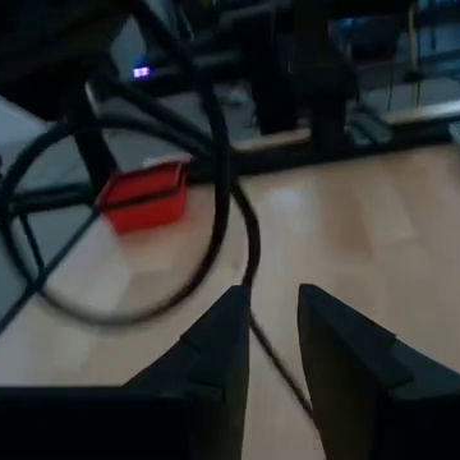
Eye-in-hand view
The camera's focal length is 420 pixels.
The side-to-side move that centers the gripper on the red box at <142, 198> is 13 centimeters left.
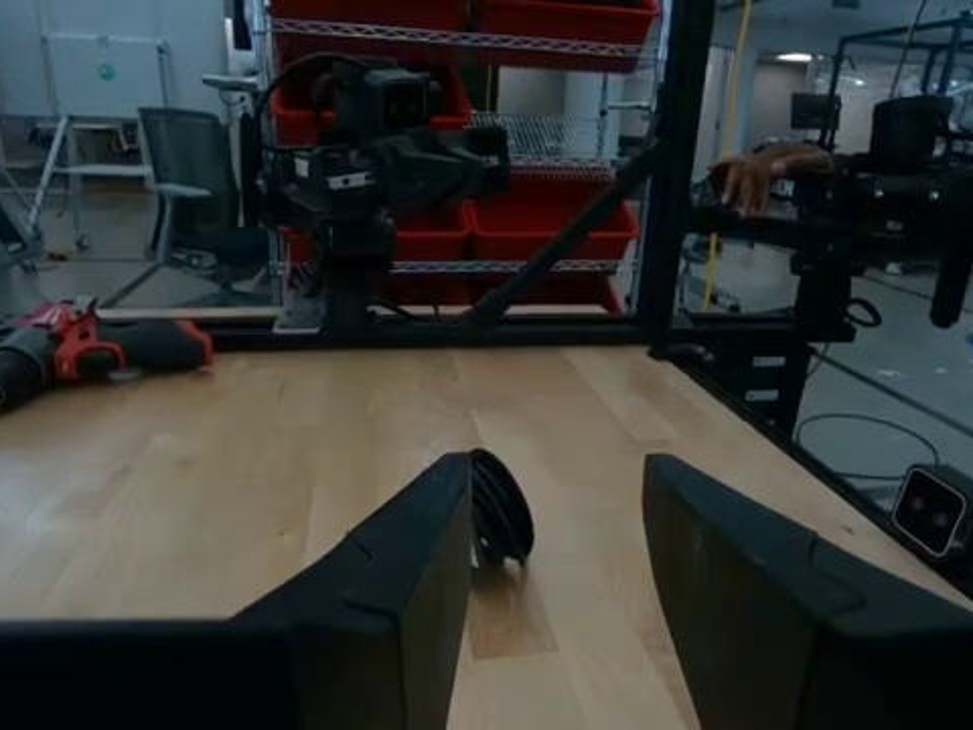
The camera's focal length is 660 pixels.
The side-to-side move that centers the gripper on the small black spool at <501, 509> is 1 centimeter left.
